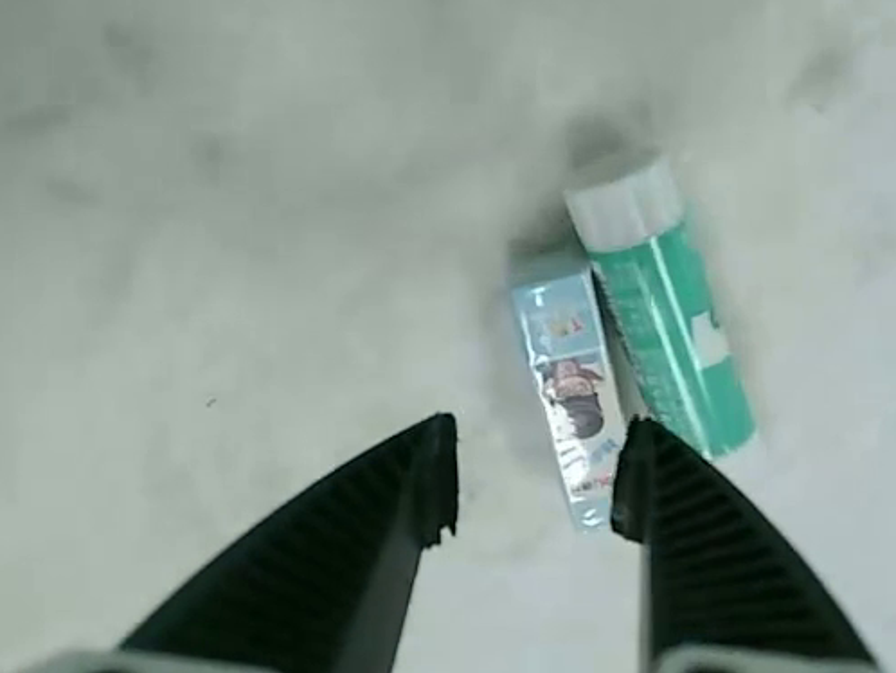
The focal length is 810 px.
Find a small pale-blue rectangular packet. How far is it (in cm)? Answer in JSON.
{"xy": [569, 396], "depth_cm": 16.2}
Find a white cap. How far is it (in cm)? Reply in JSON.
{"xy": [627, 204], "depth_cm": 14.8}
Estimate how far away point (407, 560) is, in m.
0.112
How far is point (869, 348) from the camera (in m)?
0.176
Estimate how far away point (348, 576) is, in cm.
9.3
